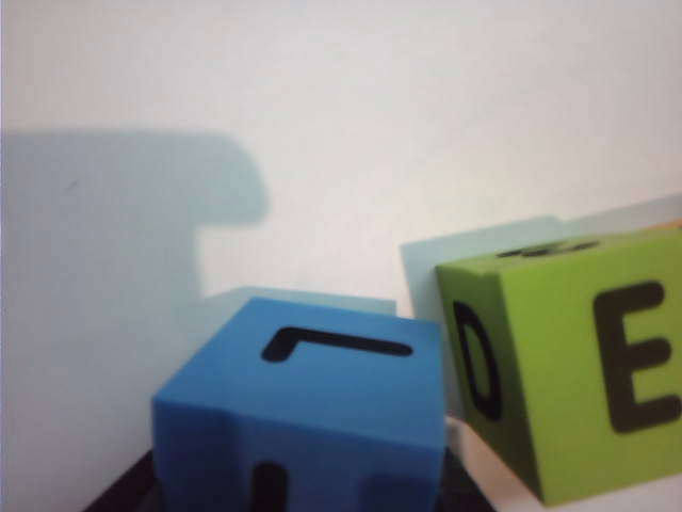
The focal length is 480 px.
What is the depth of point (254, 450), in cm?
7.3
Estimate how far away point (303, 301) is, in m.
0.145
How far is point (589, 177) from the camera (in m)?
0.153
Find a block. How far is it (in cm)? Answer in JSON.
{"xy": [309, 408], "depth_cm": 7.5}
